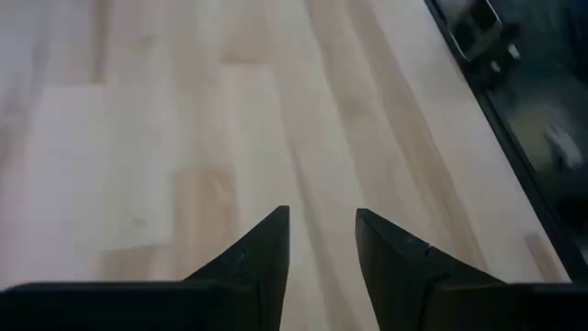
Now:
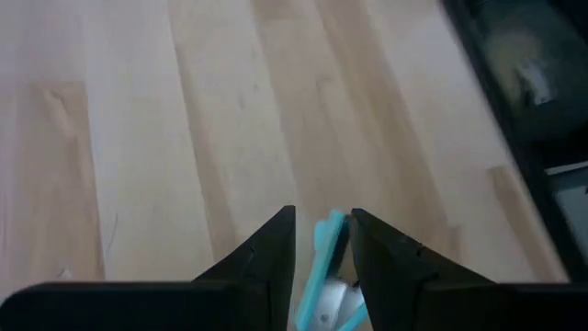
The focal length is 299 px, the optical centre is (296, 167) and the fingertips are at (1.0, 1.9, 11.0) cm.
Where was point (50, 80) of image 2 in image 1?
[211, 164]
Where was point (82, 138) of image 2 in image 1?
[232, 204]
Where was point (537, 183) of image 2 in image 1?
[569, 249]
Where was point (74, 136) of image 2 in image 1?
[229, 203]
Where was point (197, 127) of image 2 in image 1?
[306, 198]
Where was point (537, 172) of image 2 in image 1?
[568, 237]
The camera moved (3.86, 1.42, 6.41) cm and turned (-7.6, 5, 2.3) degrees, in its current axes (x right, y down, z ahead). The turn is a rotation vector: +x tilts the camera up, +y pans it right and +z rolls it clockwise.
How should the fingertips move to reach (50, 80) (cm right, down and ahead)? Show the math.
Match in image 1: (211, 164)
Lens distortion: small
Corrected for the turn = (211, 164) rotated by (7.6, -5, -2.3) degrees = (180, 127)
Shift in x = 180 − 50 = 130 px
Pixels from centre = 180 − 296 = -116 px
Depth = (focal length × move right − pixels from centre × move ahead) / shift = (299 × 3.86 − (-116) × 6.41) / 130 = (1154.14 − (-743.56)) / 130 = 1897.7 / 130 = 14.6 cm
Right of the camera ≈ -12.2 cm
Down from the camera ≈ -4.3 cm
From the fingertips = (right, down, depth) − fingertips = (-12.2, -4.3, 14.6) − (1.0, 1.9, 11.0) = (-13.2, -6.2, 3.6) cm
Would closing now pinch that exact spot? no
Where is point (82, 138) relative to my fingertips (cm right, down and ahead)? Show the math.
Match in image 1: (232, 204)
Lens distortion: small
Corrected for the turn = (232, 204) rotated by (7.6, -5, -2.3) degrees = (206, 168)
Shift in x = 206 − 82 = 124 px
Pixels from centre = 206 − 296 = -90 px
Depth = (focal length × move right − pixels from centre × move ahead) / shift = (299 × 3.86 − (-90) × 6.41) / 124 = (1154.14 − (-576.9)) / 124 = 1731.04 / 124 = 14.0 cm
Right of the camera ≈ -10.2 cm
Down from the camera ≈ -1.4 cm
From the fingertips = (right, down, depth) − fingertips = (-10.2, -1.4, 14.0) − (1.0, 1.9, 11.0) = (-11.2, -3.3, 3.0) cm
Would closing now pinch that exact spot? no
